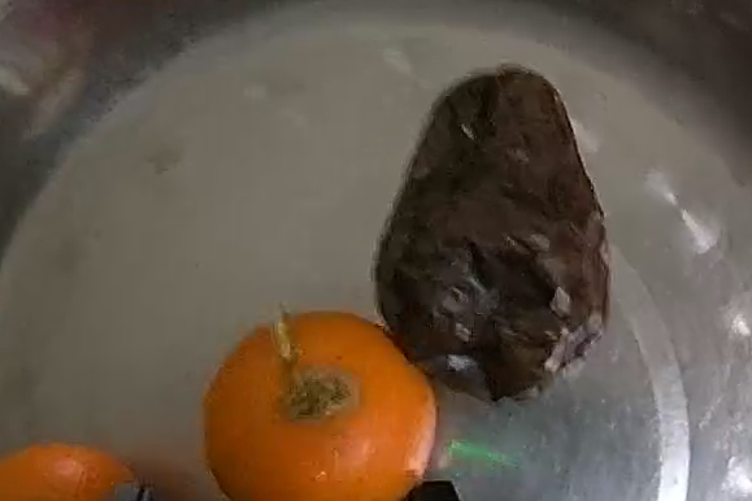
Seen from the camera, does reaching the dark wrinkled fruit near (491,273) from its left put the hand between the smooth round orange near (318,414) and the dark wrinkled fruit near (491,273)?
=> yes
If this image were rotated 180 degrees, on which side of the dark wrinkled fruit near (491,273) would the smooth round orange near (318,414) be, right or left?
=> right
